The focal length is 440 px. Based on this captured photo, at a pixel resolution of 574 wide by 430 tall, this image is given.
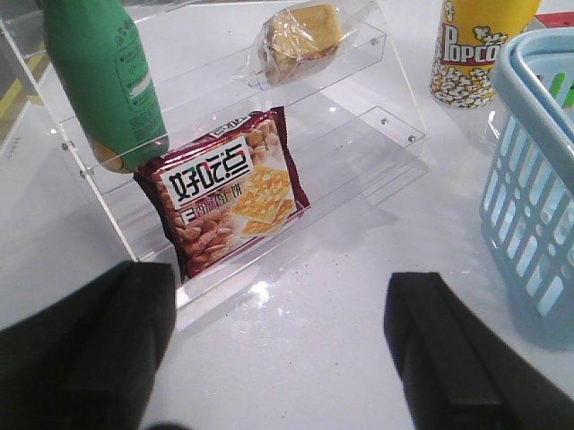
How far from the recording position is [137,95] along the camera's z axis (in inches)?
13.41

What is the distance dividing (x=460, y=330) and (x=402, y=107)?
54.6cm

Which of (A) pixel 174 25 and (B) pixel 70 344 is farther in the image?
(A) pixel 174 25

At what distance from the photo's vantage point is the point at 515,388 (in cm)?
7.2

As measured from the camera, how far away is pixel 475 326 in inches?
3.47

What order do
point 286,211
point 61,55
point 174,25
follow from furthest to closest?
point 174,25 → point 286,211 → point 61,55

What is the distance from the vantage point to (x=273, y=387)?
35.4cm

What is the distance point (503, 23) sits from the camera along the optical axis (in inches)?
19.34

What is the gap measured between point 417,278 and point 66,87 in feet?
1.021

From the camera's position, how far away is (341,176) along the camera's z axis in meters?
0.514

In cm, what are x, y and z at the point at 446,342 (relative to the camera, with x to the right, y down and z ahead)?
(3.0, 2.8, 8.4)

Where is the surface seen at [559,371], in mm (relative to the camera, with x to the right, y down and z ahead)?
(217, 141, 354)

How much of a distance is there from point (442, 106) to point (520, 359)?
0.564 meters

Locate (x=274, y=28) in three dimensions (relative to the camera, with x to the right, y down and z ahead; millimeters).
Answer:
(-12, -157, 414)

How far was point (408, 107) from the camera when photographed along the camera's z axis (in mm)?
597

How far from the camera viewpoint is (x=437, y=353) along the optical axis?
8.1cm

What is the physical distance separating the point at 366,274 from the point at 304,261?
2.41 inches

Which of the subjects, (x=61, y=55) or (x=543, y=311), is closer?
(x=61, y=55)

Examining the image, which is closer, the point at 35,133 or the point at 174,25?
the point at 35,133

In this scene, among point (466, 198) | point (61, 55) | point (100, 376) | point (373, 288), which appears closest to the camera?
point (100, 376)

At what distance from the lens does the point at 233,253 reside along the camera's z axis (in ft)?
1.361

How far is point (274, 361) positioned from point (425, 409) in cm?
30.6

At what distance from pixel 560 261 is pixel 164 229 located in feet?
1.012
